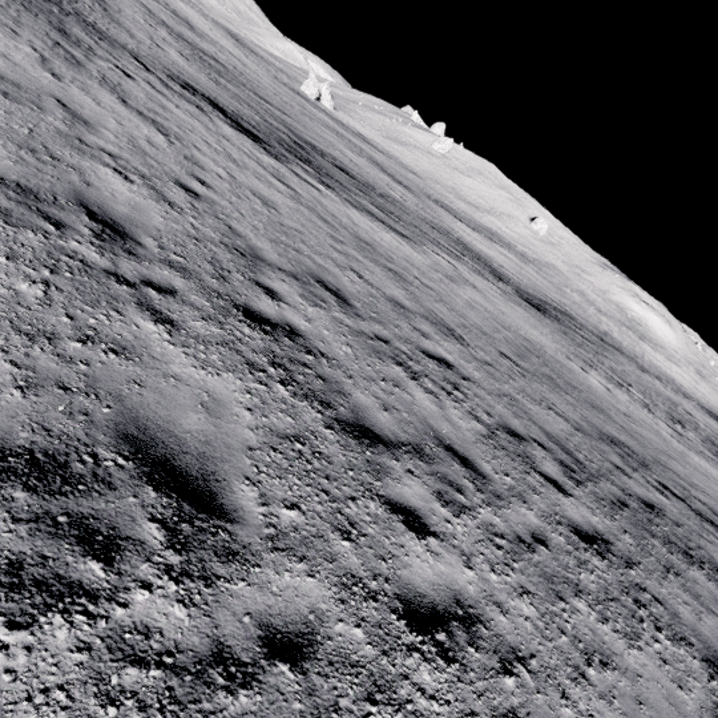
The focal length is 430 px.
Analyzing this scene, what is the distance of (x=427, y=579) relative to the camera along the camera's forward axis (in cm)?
390

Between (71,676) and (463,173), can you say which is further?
(463,173)

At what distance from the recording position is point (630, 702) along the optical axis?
4190 millimetres

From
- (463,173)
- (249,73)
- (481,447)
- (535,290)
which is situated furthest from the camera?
(463,173)

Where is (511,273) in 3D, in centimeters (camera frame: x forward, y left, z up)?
(3711, -1286, 722)

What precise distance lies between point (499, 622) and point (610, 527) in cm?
445

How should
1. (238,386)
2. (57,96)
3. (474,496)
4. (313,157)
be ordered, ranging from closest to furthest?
(238,386) < (474,496) < (57,96) < (313,157)

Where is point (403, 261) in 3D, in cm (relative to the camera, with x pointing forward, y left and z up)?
(1499, -151, 336)

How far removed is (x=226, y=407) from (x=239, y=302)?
7.41ft

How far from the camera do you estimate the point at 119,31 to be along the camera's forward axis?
18.5 meters

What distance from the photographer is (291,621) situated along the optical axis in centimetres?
284

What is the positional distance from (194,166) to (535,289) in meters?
34.4

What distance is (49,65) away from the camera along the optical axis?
9356 millimetres

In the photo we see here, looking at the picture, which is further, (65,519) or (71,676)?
(65,519)

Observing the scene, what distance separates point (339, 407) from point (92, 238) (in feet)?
11.9

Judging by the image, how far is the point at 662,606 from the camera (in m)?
6.14

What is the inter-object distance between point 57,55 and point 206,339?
10.6m

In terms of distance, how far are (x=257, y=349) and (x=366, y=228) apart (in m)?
11.7

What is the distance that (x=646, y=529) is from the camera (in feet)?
26.8

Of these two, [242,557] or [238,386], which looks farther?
[238,386]

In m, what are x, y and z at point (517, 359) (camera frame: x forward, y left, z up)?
(13.20, -4.81, -0.04)

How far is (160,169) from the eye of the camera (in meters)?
8.28

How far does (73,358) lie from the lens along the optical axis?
139 inches
